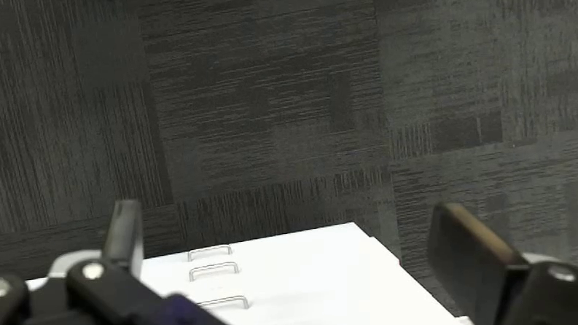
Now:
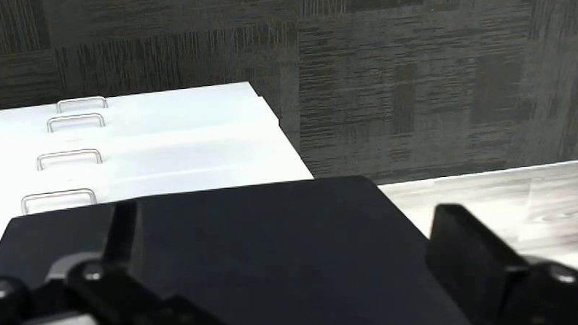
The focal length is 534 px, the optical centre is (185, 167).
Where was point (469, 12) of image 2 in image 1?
[548, 145]
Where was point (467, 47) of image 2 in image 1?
[552, 176]
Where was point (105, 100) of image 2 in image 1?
[229, 248]
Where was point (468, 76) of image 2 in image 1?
[558, 202]
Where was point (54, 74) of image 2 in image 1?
[176, 225]
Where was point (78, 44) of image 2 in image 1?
[197, 198]
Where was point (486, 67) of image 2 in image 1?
[574, 192]
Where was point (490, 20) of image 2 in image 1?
[569, 150]
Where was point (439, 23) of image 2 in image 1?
[521, 157]
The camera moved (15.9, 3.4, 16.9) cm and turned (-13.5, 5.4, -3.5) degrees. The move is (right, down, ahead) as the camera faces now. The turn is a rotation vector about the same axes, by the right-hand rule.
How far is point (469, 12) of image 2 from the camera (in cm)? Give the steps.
Same point in image 1: (548, 145)
Lens distortion: small
With the camera's turn undone = (548, 145) rotated by (13.5, -5.4, 3.5) degrees = (493, 41)
Parallax in y = 41 − 12 = 29 px
Pixels from centre = 41 − 167 = -126 px
Depth = (focal length × move down − pixels from centre × move ahead) / parallax = (534 × 3.4 − (-126) × 16.9) / 29 = (1815.6 − (-2129.4)) / 29 = 3945 / 29 = 136.0 cm
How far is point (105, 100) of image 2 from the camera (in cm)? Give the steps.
Same point in image 1: (229, 248)
Lens distortion: small
With the camera's turn undone = (229, 248) rotated by (13.5, -5.4, 3.5) degrees = (177, 122)
Parallax in x = 177 − 105 = 72 px
Pixels from centre = 177 − 185 = -8 px
Depth = (focal length × move right − pixels from centre × move ahead) / parallax = (534 × 15.9 − (-8) × 16.9) / 72 = (8490.6 − (-135.2)) / 72 = 8625.8 / 72 = 119.8 cm
